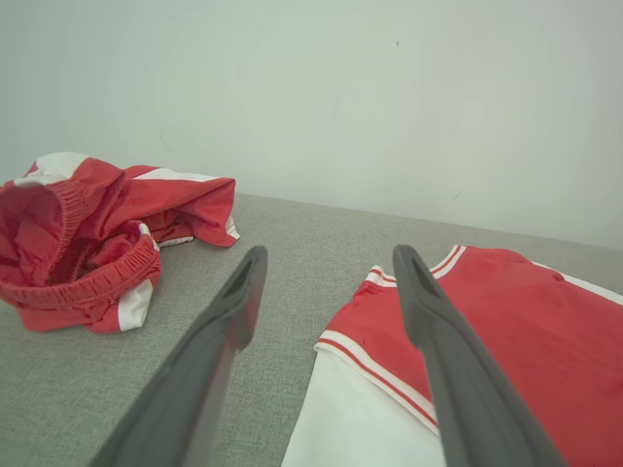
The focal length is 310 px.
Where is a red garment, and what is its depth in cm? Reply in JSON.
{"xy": [67, 231], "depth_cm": 20.3}
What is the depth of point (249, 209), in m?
0.416
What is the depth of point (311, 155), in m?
0.591
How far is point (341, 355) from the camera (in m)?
0.213
